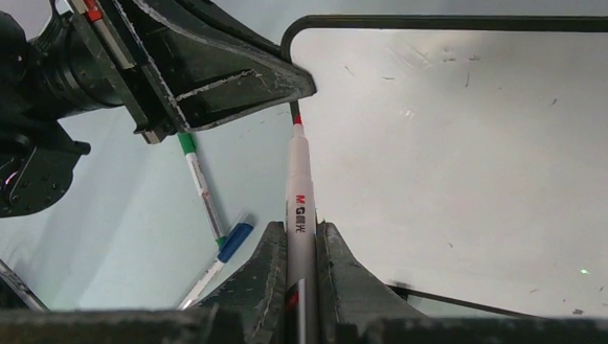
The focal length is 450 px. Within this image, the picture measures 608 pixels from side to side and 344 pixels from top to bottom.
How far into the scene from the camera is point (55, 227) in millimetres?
505

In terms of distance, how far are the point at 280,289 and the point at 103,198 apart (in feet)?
1.48

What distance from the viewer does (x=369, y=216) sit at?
305 millimetres

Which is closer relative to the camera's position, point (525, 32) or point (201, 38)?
point (525, 32)

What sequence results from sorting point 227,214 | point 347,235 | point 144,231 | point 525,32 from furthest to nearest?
point 144,231
point 227,214
point 347,235
point 525,32

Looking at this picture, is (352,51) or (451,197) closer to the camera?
(352,51)

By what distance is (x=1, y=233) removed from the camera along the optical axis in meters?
0.53

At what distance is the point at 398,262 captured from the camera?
0.32m

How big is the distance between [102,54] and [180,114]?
0.169 feet

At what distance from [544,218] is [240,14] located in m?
0.36

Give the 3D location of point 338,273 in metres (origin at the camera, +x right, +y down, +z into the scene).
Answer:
(0.007, 0.022, 0.097)

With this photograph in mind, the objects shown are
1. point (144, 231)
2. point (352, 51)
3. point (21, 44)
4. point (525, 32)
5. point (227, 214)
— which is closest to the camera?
point (525, 32)

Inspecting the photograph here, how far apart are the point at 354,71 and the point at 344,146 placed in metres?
0.05

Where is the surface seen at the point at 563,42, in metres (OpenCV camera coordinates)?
(0.114, -0.057, 0.196)

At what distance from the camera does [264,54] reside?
0.25 meters

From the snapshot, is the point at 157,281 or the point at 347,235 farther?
the point at 157,281

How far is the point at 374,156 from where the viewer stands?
0.27m

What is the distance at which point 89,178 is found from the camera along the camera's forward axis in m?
0.50

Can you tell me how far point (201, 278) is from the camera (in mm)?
419

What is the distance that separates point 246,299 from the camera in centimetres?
8.3

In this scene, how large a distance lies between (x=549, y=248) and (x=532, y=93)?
0.10m

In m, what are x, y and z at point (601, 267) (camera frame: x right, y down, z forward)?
(0.174, 0.056, 0.259)

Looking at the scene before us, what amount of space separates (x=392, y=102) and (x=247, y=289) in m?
0.18
